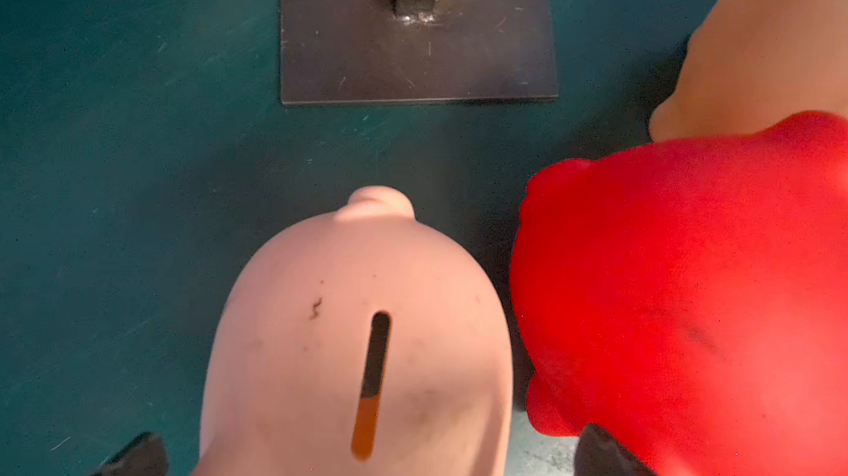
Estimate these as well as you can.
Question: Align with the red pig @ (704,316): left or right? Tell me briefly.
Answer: Right.

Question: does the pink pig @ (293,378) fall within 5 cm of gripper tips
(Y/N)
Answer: Y

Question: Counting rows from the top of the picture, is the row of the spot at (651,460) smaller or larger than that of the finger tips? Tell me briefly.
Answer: The row number is larger for the spot at (651,460).

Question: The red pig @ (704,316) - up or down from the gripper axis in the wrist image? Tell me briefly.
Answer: Up, in the camera frame.

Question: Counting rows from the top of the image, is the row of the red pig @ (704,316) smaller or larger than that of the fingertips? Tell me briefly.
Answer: The row number is smaller for the red pig @ (704,316).

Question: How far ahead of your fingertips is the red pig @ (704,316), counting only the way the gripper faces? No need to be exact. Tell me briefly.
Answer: Close to 2 cm.

